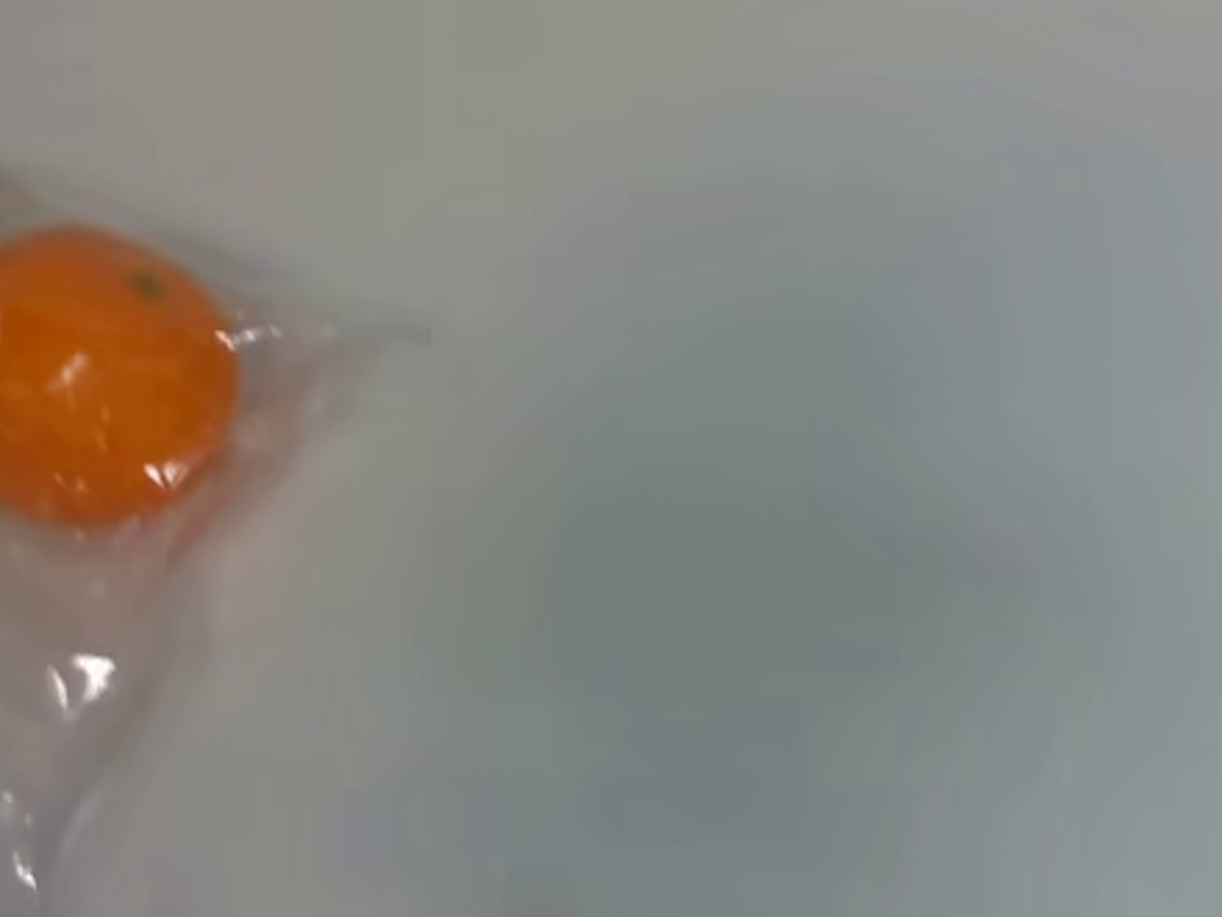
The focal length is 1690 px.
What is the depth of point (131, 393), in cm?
42.2
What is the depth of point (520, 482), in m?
0.474
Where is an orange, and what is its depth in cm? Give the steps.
Location: (79, 368)
Edge pixels: (6, 509), (152, 253)
Apparent size = sqrt((152 - 6)^2 + (509 - 253)^2) = 295 px
Physical size ≈ 7.5 cm
Depth = focal length * physical size / apparent size = 1690 * 7.5 / 295 = 43.0 cm
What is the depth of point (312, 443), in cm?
47.7
